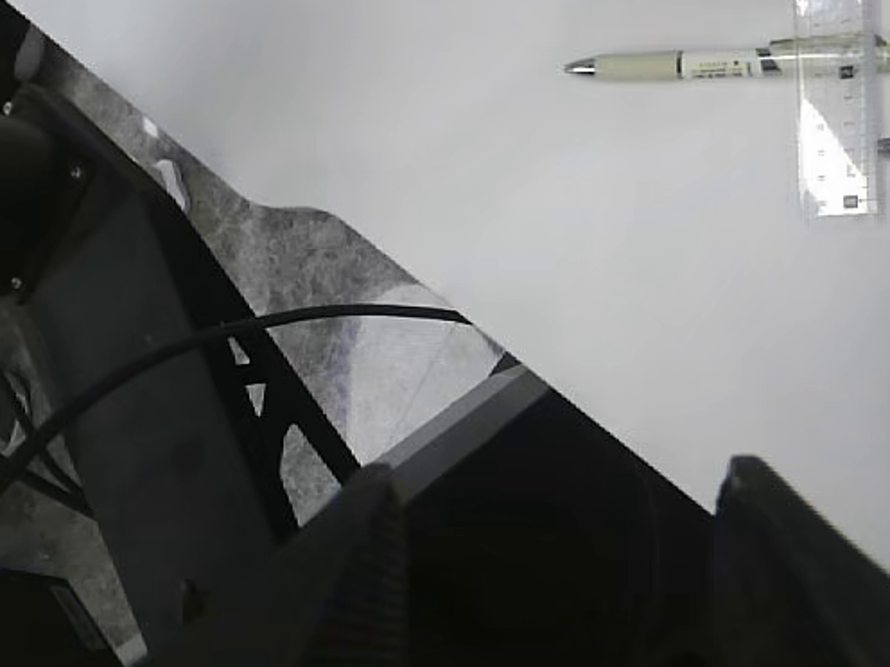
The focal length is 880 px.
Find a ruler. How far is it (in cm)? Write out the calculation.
Pixel: (837, 131)
Edges: (798, 60), (875, 59)
Apparent span = √((875 − 798)² + (60 − 59)²) = 77 px
True span ≈ 2.9 cm
Distance = focal length × true span ÷ apparent span = 880 × 2.9 ÷ 77 = 33.1 cm
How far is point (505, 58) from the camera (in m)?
0.420
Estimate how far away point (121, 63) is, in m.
0.532
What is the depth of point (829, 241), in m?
0.356
